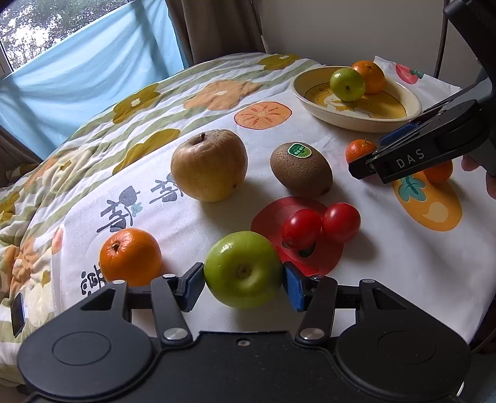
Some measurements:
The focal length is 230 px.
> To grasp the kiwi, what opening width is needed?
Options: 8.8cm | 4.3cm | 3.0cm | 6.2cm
6.2cm
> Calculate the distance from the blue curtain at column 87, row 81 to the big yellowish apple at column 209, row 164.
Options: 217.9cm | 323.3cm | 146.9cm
146.9cm
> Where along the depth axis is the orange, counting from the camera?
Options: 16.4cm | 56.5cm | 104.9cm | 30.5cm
16.4cm
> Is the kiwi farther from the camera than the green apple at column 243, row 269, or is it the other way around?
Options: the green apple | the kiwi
the kiwi
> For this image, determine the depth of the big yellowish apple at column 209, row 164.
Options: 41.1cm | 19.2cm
19.2cm
